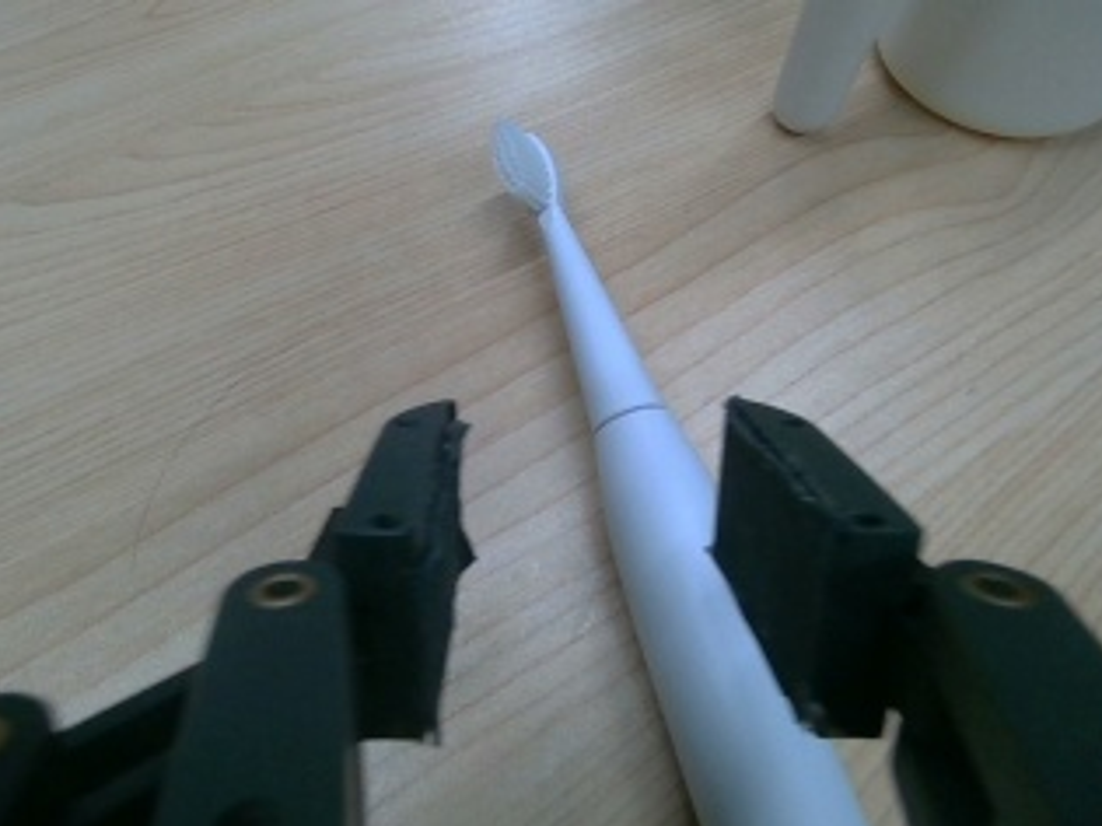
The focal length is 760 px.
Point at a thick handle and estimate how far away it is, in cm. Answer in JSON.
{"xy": [806, 89], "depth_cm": 19.1}
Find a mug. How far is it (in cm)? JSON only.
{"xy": [1023, 68], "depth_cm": 18.7}
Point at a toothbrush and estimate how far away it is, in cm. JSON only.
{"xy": [764, 775], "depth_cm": 10.8}
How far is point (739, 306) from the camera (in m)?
0.18
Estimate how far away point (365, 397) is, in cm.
16.7
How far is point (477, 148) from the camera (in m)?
0.20
